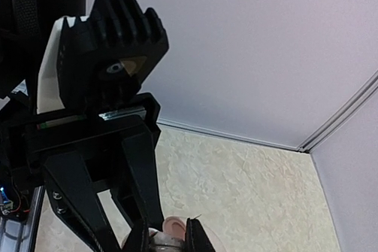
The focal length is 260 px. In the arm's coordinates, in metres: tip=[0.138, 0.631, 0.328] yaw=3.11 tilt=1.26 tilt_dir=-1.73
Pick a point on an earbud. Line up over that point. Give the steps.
Earbud: at (168, 247)
Going straight down, the gripper lands at: (167, 230)
Error right in the image ≈ -0.002 m
Error up in the image ≈ -0.008 m
Image right, in the arm's axes = (cos(yaw), sin(yaw)) = (cos(3.11), sin(3.11)) = (-1.000, 0.032)
Image up, in the arm's axes = (-sin(yaw), cos(yaw)) = (-0.032, -1.000)
Move = error right × image right + error up × image up = -0.002 × (-1.000, 0.032) + (-0.008) × (-0.032, -1.000) = (0.002, 0.008) m
New position = tip + move = (0.138, 0.631) + (0.002, 0.008) = (0.140, 0.639) m
Length of the move = √(0.002² + 0.008²) = 0.008 m
Lined up already (within 0.02 m)? 0.008 < 0.02, so yes
